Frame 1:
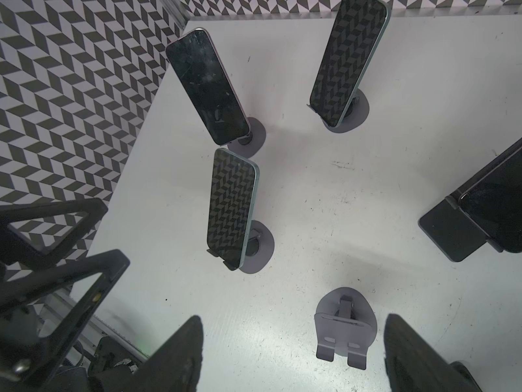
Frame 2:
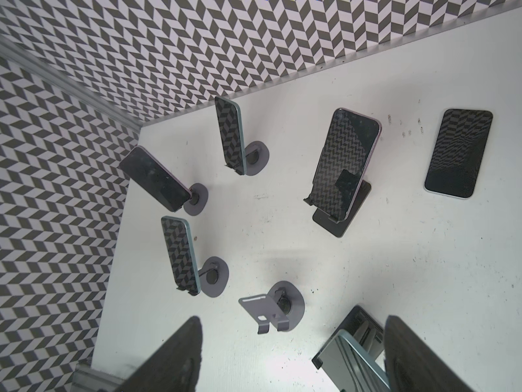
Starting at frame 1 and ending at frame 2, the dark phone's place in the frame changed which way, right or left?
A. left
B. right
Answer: B
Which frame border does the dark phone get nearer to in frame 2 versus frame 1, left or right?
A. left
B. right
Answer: B
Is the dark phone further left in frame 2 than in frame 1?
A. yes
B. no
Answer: B
